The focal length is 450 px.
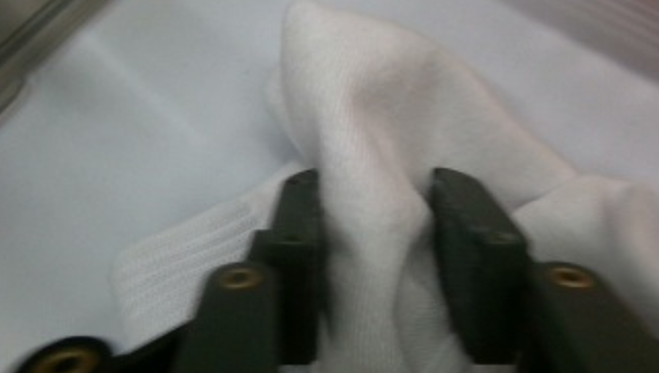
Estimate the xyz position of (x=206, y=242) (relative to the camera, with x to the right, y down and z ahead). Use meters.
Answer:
(-0.027, 0.013, 0.100)

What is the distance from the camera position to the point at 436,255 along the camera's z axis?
0.09 metres

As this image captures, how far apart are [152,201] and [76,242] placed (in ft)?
0.08

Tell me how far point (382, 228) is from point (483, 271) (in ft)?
0.07

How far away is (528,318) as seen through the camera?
0.220ft

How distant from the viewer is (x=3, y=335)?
0.12 meters

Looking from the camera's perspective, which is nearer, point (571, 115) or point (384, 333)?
point (384, 333)

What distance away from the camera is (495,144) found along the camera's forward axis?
0.10 meters

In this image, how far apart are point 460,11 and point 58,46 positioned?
0.14 metres

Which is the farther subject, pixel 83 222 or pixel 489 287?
pixel 83 222

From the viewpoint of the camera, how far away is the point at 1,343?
0.12 meters

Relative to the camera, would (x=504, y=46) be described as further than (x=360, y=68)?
Yes

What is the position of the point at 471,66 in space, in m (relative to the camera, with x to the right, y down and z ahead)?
(0.041, -0.035, 0.128)

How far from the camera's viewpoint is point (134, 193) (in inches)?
5.14

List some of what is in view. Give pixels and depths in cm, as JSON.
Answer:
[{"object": "white sock", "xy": [391, 123], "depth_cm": 9.4}]

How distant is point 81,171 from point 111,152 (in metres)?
0.01

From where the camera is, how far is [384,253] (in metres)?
0.08

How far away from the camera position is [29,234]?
0.430 feet
